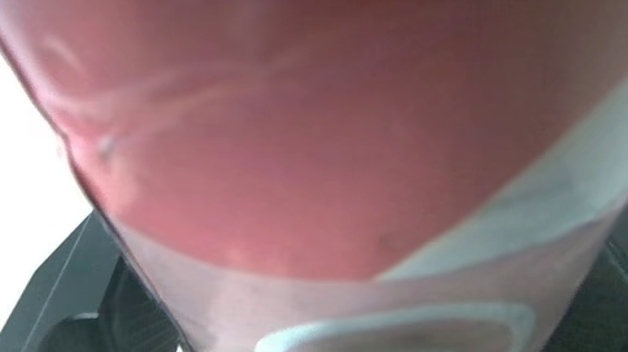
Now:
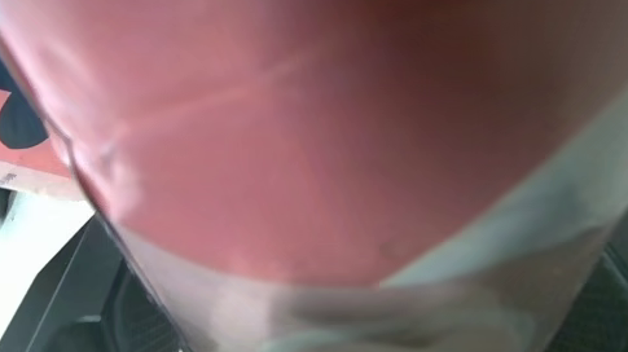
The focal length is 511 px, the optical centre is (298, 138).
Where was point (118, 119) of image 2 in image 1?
moved
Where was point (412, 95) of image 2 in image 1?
moved
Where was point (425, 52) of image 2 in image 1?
moved
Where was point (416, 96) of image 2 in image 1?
moved
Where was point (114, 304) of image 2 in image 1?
on the gripper
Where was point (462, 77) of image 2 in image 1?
moved
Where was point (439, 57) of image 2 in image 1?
moved
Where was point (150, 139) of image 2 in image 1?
moved
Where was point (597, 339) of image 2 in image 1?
on the gripper
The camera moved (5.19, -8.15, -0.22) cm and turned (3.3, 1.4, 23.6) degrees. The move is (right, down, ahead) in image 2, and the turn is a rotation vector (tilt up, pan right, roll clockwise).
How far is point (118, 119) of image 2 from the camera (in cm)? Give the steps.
Same point in image 1: it moved, so can't triangulate
Depth ≈ 5.3 cm
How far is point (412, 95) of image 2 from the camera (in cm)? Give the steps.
Same point in image 1: it moved, so can't triangulate
Depth ≈ 4.7 cm
